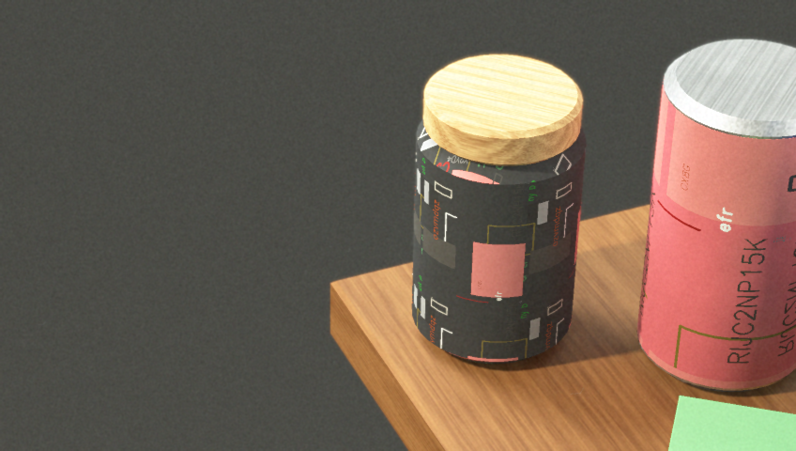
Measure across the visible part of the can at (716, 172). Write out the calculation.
Actual size ≈ 13.2 cm
Opposite edges: (716, 41), (716, 390)
Size in the image = 390 - 41 = 349 px
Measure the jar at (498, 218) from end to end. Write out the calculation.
Actual size ≈ 11.8 cm
Opposite edges: (495, 363), (503, 55)
Size in the image = √((503 - 495)² + (363 - 55)²) = 308 px
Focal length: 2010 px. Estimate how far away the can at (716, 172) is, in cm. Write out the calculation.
Depth = focal length · actual size / size in the image = 2010 · 13.2 / 349 = 76.0 cm
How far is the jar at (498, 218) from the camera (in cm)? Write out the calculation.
Depth = focal length · actual size / size in the image = 2010 · 11.8 / 308 = 77.0 cm
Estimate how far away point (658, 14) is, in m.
2.362
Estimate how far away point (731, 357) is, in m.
0.757
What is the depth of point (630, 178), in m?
2.073
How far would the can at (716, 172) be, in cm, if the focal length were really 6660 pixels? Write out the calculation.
Depth = focal length · actual size / size in the image = 6660 · 13.2 / 349 = 251.9 cm
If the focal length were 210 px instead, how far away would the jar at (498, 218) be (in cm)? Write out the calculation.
Depth = focal length · actual size / size in the image = 210 · 11.8 / 308 = 8.0 cm
